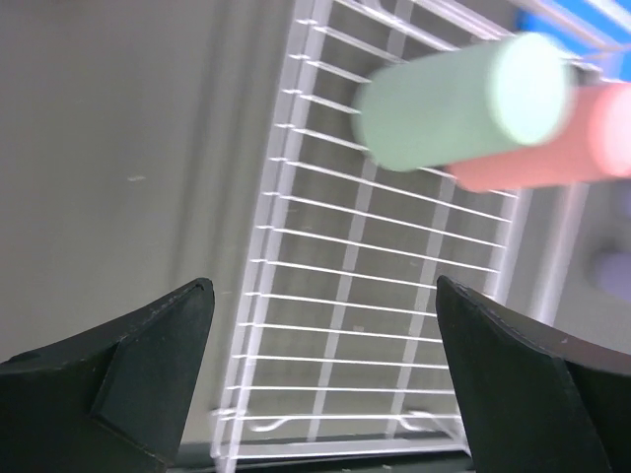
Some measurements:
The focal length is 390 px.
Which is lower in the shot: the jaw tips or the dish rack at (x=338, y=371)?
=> the dish rack at (x=338, y=371)
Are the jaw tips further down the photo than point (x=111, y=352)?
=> no
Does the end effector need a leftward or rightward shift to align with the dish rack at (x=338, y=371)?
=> right
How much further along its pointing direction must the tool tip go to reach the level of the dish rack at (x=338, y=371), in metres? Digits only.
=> 0.067
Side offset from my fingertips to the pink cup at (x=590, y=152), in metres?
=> 0.169 right
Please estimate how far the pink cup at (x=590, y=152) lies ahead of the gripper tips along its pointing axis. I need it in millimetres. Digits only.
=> 117
